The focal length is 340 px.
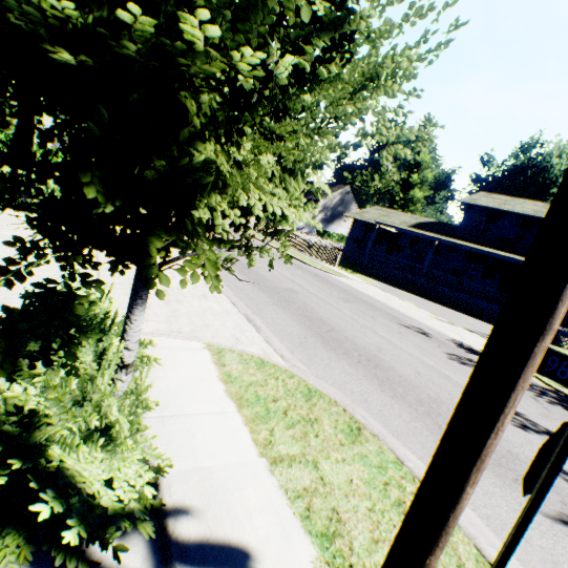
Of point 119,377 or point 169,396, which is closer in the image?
point 119,377

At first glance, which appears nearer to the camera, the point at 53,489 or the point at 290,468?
the point at 53,489

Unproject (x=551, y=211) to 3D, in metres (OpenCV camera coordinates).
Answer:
(1.11, -0.30, 1.40)

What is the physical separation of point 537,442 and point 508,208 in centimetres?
2546

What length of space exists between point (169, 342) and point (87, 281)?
12.2ft

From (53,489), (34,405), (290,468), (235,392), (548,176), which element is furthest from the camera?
(548,176)

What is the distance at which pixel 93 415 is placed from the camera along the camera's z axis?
243 centimetres

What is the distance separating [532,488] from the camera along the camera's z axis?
2013 mm

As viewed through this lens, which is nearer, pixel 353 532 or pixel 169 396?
pixel 353 532

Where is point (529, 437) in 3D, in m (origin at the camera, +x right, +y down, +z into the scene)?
(4.82, 3.02, 6.56)

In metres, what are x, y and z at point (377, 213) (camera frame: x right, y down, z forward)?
(9.95, -7.44, 36.06)

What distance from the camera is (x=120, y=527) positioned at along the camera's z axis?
2.50 meters

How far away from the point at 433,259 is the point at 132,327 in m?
31.2

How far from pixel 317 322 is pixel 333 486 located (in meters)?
6.30

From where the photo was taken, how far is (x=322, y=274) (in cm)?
1999

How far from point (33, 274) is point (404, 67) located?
2.60 m

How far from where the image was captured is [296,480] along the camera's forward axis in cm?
351

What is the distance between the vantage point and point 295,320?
9311 millimetres

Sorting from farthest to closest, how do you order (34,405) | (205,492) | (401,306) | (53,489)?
(401,306) → (205,492) → (34,405) → (53,489)

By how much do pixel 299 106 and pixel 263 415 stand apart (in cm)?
383

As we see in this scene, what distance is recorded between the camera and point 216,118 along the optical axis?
1566 mm

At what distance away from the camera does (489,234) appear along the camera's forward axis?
27.7m

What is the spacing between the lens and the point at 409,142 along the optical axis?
69289 millimetres
